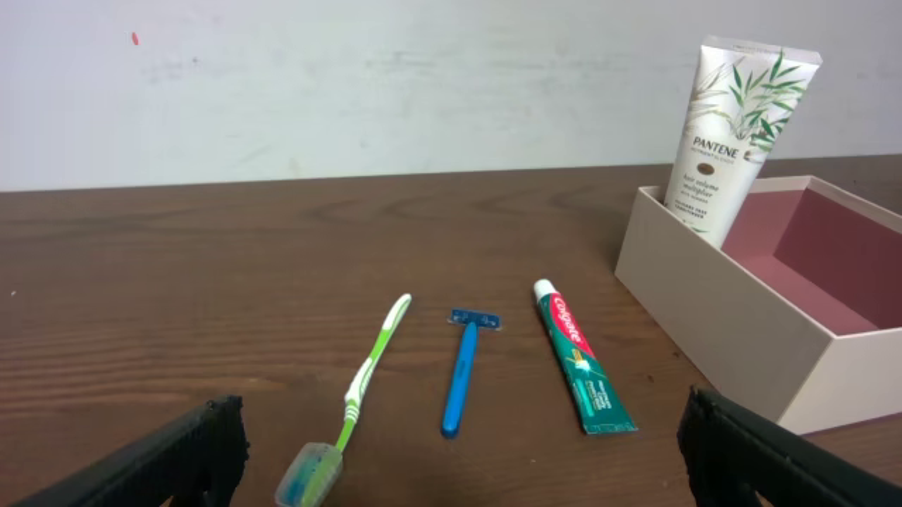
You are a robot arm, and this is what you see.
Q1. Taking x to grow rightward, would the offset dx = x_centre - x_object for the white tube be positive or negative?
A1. Negative

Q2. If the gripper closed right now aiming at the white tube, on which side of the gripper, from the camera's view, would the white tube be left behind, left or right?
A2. Right

